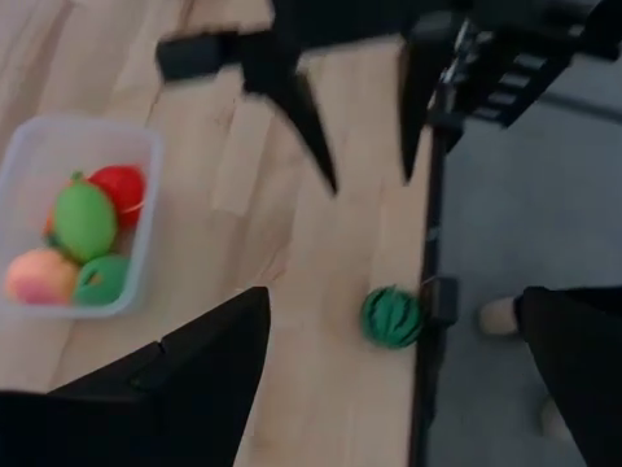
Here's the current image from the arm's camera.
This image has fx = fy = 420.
If the arm swaps the places of the ball and the tupperware, which way does the tupperware travel in the image, right or left? Answer: Right.
Of the tupperware and the ball, how many sit further right in the photo than the ball: none or one? Answer: None.
If the items were numbered upward starting from the bottom of the picture, which of the ball or the tupperware gets the larger number? Answer: The tupperware.
If you crop this photo a little at a time from the top edge, which of the tupperware or the ball gets cut off first? Answer: The tupperware.
